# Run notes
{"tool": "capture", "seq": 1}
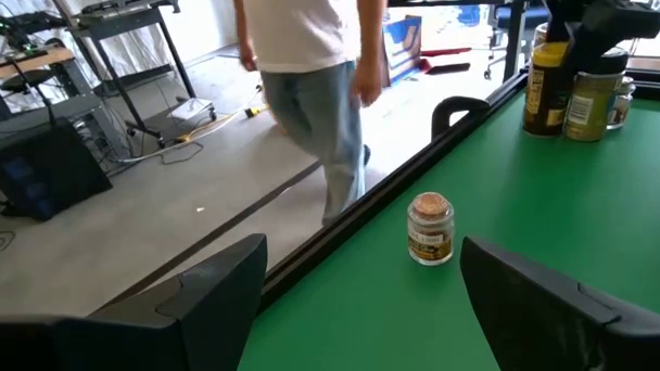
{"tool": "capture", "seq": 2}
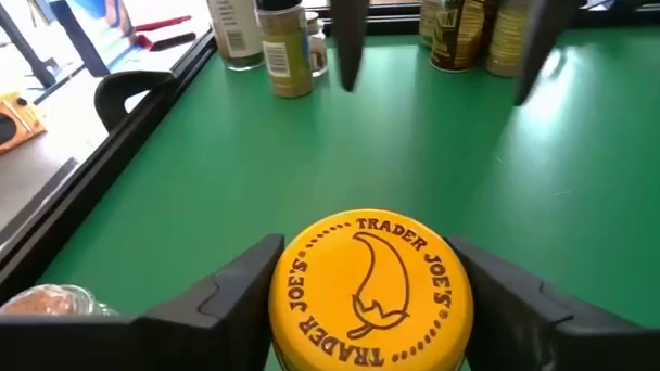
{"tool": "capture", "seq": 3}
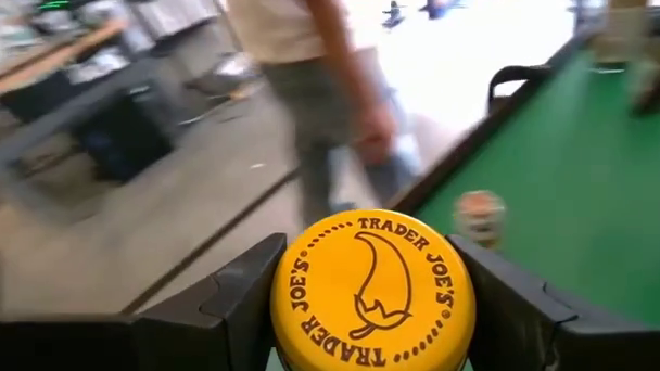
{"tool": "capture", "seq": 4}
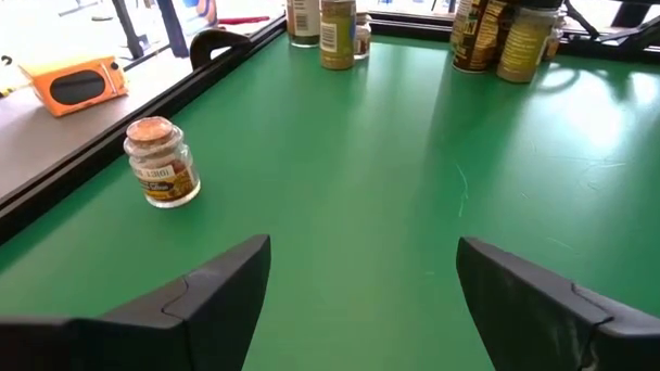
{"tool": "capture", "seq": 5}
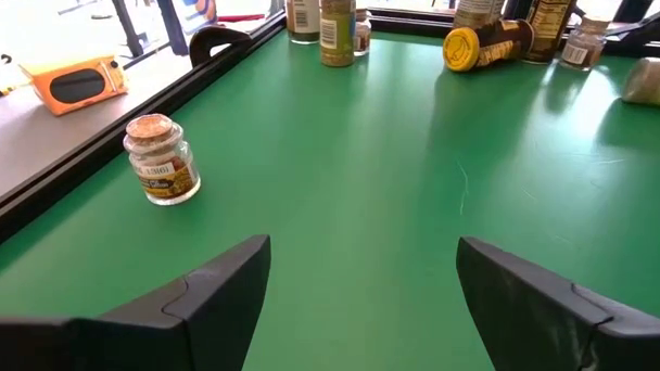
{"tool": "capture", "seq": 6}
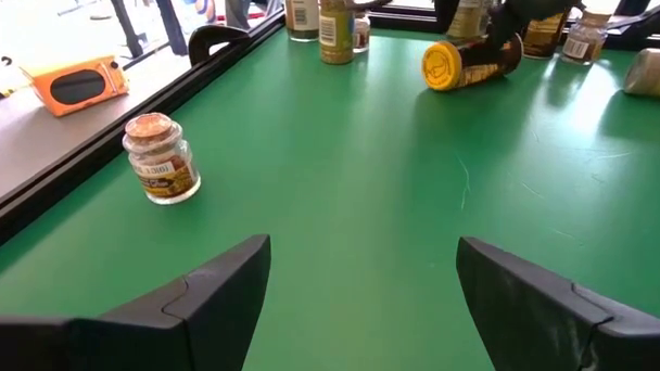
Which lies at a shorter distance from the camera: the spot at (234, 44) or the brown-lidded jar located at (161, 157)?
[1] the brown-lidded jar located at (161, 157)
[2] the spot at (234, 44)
1
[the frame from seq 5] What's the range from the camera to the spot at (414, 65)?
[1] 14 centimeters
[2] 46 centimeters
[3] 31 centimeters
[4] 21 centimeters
2
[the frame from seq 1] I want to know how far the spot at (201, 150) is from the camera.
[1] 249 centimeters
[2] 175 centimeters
1
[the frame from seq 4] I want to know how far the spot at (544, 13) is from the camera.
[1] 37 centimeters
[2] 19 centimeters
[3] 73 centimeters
1
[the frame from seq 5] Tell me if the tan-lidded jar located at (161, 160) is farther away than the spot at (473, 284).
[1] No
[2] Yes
2
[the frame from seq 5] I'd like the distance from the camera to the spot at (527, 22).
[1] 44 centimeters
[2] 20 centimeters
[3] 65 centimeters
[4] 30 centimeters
1
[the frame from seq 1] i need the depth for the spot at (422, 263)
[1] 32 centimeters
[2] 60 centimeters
1
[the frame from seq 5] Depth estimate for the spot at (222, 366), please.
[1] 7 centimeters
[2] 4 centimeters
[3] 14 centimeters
1
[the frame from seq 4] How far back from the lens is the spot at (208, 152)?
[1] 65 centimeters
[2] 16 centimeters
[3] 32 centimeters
3
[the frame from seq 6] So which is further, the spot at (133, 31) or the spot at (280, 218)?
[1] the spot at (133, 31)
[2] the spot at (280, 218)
1
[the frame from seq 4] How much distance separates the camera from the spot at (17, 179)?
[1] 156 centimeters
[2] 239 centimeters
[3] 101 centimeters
1
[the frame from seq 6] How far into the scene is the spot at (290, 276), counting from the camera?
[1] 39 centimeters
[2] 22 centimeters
2
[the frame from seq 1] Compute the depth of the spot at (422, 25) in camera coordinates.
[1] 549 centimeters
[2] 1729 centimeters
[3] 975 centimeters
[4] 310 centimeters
4
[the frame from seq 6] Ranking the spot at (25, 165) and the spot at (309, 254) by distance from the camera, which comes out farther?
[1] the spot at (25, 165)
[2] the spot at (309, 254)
1
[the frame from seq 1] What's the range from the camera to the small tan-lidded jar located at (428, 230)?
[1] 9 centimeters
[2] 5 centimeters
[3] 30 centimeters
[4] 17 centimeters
3
